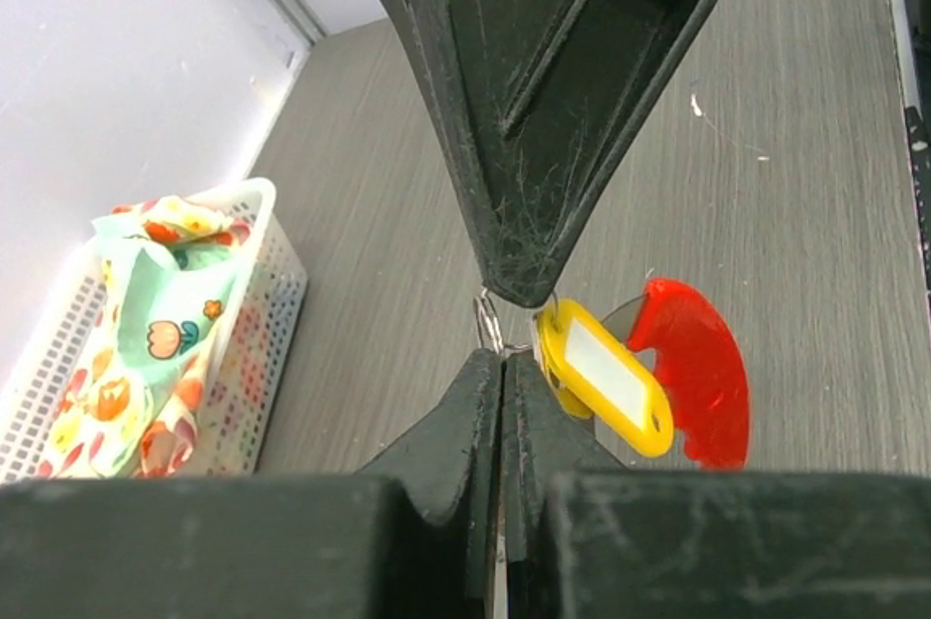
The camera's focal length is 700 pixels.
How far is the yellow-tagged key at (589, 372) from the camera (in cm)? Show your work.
Real span ~ 4.3 cm
Opposite edges: (538, 321), (667, 449)
Apparent span = sqrt((667 - 538)**2 + (449 - 321)**2) = 182 px
Distance = focal length * real span / apparent span = 700 * 4.3 / 182 = 16.5 cm
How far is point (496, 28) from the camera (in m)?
0.140
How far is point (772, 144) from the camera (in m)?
0.531
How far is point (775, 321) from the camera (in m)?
0.451
